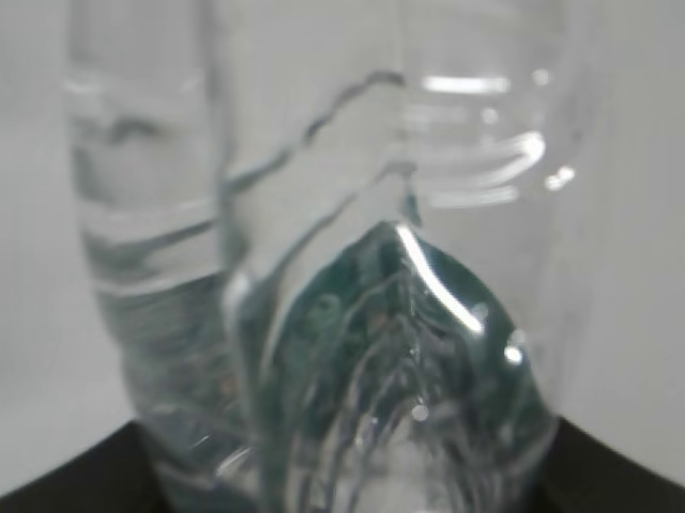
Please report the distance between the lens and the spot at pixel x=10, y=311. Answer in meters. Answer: 0.266 m.
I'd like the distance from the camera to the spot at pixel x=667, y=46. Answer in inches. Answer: 14.2 in.
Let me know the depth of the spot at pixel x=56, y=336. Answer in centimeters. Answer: 29.4 cm.
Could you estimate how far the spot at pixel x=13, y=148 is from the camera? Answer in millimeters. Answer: 266 mm.
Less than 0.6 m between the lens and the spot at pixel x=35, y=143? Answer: Yes.
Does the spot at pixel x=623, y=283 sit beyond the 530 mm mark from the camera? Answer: No.
